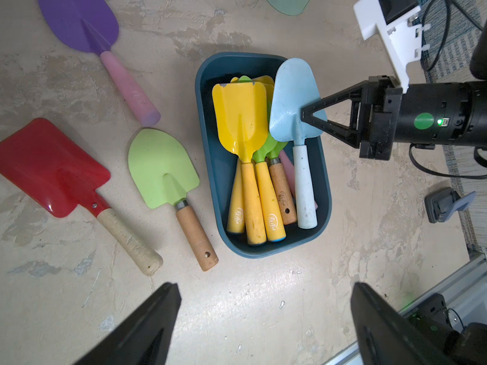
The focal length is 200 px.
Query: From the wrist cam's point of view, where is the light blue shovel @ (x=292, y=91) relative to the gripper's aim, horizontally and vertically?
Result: Right 3.2 centimetres, up 6.3 centimetres
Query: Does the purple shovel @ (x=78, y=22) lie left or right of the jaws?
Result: Left
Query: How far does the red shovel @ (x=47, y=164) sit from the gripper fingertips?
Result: 27.5 centimetres
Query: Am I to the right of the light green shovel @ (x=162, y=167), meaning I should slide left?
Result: Yes
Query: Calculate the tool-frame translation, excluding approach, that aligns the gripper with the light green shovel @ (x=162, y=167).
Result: Left 13.7 centimetres, down 2.4 centimetres
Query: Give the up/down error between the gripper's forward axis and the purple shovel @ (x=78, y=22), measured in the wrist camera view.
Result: Up 13.5 centimetres
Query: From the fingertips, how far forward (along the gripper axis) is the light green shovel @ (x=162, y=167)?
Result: 18.6 centimetres
